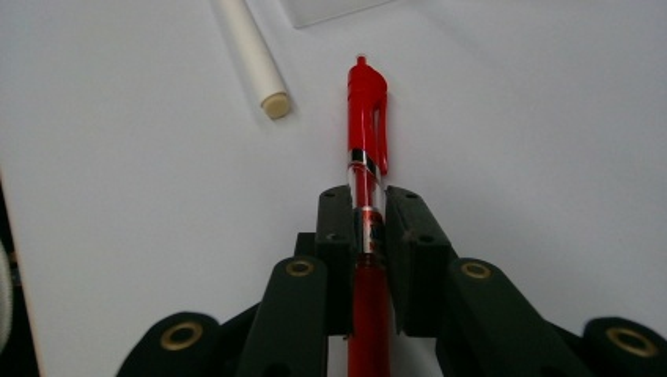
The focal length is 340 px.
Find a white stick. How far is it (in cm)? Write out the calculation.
Location: (254, 51)
Endpoints: (242, 61), (268, 50)
Apparent size = √((268 - 242)² + (61 - 50)²) = 28 px
Physical size ≈ 1.3 cm
Distance from the camera = focal length × physical size / apparent size = 340 × 1.3 / 28 = 15.8 cm
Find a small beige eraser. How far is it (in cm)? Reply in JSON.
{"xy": [276, 102], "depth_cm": 13.9}
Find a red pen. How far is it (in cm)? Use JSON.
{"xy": [367, 84], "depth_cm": 12.5}
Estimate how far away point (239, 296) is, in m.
0.11
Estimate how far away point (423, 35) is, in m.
0.16
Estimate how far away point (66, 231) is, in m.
0.13
